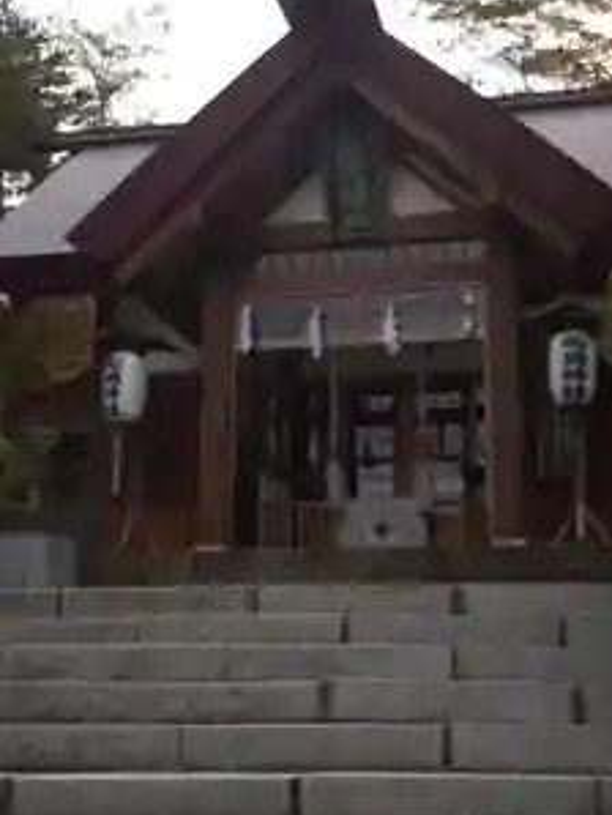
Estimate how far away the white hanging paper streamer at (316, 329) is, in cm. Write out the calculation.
Opposite edges: (316, 304), (315, 360)
Actual size: about 37.9 cm
Size in pixels = sqrt((316 - 315)^2 + (360 - 304)^2) = 56 px
Focal length: about 1490 px
Depth = focal length * actual size / size in pixels = 1490 * 37.9 / 56 = 1008.4 cm
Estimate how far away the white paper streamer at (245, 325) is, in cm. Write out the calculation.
Opposite edges: (247, 302), (244, 354)
Actual size: about 35.5 cm
Size in pixels = sqrt((247 - 244)^2 + (354 - 302)^2) = 52 px
Depth = focal length * actual size / size in pixels = 1490 * 35.5 / 52 = 1017.2 cm
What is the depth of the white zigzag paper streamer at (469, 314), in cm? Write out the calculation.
Opposite edges: (468, 289), (470, 339)
Actual size: about 33.3 cm
Size in pixels = sqrt((470 - 468)^2 + (339 - 289)^2) = 50 px
Depth = focal length * actual size / size in pixels = 1490 * 33.3 / 50 = 992.3 cm
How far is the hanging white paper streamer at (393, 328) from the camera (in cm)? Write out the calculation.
Opposite edges: (392, 301), (392, 356)
Actual size: about 37.7 cm
Size in pixels = 356 - 301 = 55 px
Depth = focal length * actual size / size in pixels = 1490 * 37.7 / 55 = 1021.3 cm
